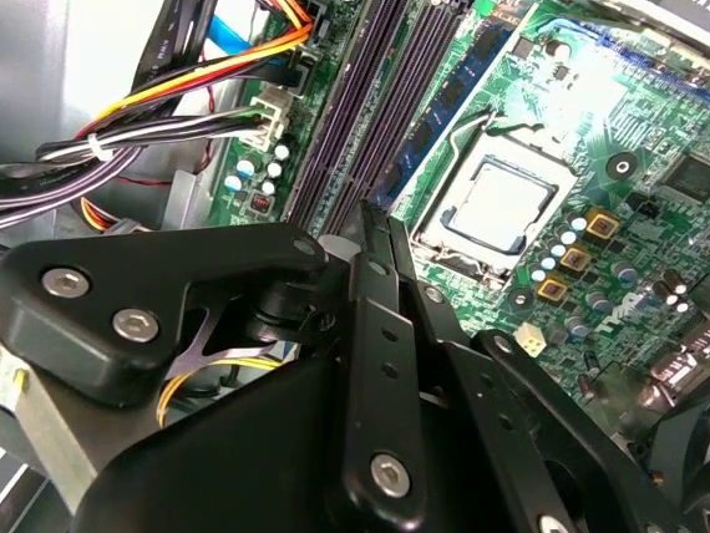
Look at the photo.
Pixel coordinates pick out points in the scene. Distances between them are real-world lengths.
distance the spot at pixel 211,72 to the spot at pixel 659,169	18 centimeters
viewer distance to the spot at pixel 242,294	10 centimeters
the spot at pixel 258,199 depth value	22 centimeters
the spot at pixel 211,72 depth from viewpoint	15 centimeters
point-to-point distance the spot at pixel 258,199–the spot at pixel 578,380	19 centimeters
